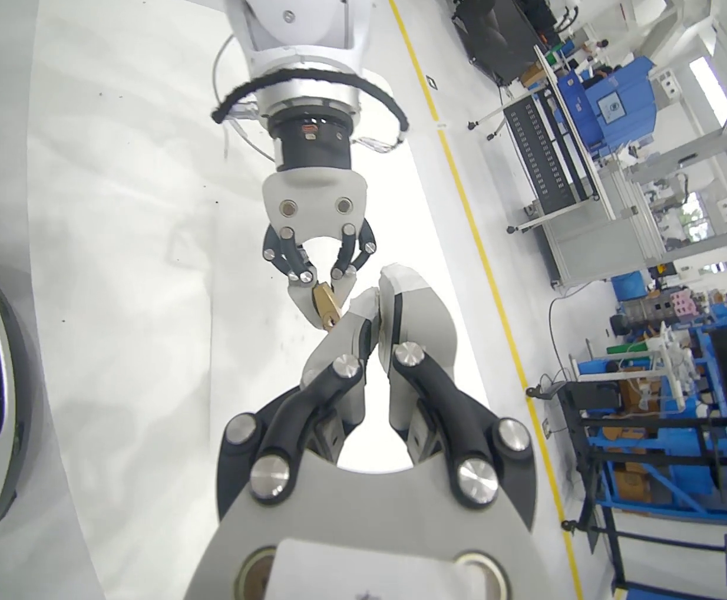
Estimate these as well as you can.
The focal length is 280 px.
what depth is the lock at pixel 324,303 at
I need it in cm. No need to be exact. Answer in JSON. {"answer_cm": 24}
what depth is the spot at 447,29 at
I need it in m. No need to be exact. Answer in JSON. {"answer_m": 3.03}
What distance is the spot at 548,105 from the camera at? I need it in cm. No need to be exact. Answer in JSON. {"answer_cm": 214}
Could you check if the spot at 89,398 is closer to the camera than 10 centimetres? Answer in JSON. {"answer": false}
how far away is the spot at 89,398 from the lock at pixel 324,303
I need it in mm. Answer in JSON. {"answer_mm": 234}
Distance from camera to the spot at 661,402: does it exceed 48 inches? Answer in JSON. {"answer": true}
